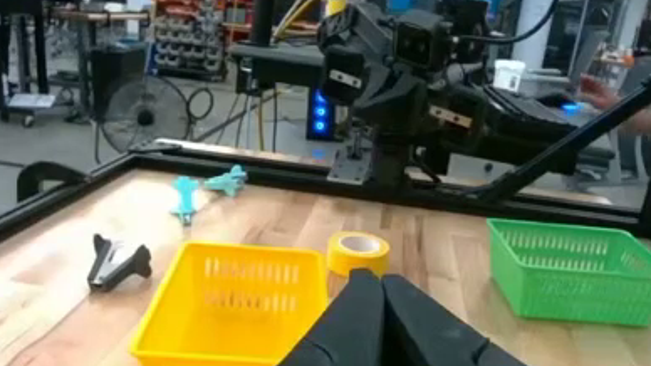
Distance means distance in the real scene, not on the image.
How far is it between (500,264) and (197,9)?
3659 mm

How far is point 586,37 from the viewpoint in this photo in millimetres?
3573

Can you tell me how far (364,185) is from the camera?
0.770 m

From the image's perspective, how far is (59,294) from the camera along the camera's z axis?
1.519ft

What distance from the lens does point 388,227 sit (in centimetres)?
68.0

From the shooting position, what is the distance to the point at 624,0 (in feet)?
12.048

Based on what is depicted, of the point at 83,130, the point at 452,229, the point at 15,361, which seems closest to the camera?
the point at 15,361

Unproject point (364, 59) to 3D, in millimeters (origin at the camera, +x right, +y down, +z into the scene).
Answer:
(44, -136, 608)

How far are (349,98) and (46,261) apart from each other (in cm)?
36.2

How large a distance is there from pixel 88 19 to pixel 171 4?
61.4 centimetres

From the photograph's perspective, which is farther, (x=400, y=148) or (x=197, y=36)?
(x=197, y=36)

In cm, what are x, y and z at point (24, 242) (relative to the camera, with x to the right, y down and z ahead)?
(-30.5, 6.0, 54.7)

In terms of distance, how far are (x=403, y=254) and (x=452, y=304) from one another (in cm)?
10.5

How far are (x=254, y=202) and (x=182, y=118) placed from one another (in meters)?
2.815

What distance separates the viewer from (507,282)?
0.529 m

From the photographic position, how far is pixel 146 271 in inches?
19.91

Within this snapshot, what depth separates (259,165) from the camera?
33.01 inches

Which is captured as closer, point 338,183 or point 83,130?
point 338,183

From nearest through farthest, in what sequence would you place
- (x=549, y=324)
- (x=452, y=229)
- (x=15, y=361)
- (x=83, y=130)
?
(x=15, y=361) < (x=549, y=324) < (x=452, y=229) < (x=83, y=130)

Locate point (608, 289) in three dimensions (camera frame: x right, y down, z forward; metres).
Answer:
(0.257, 0.097, 0.486)

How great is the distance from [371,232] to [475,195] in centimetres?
19.6

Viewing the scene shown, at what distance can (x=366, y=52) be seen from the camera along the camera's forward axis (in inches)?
23.78
